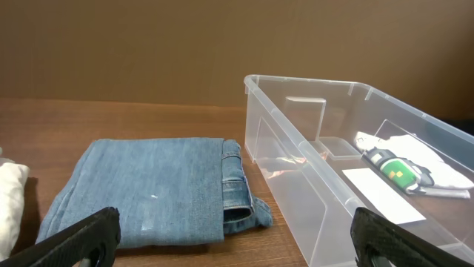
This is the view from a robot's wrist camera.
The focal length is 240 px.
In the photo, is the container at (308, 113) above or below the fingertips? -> In the photo, the container at (308, 113) is above the fingertips.
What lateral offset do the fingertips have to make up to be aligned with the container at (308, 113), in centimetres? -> The lateral move that lines the hand up with the container is 14.4 cm to the right.
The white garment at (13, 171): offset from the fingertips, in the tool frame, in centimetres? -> The hand-frame displacement from the fingertips to the white garment at (13, 171) is 27.9 cm to the left, 10.0 cm down and 17.4 cm forward.
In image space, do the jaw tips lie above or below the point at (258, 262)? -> The jaw tips appear above the point at (258, 262) in the image.
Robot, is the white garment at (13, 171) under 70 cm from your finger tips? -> yes
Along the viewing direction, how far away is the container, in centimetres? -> The container lies at roughly 49.2 cm from the camera.
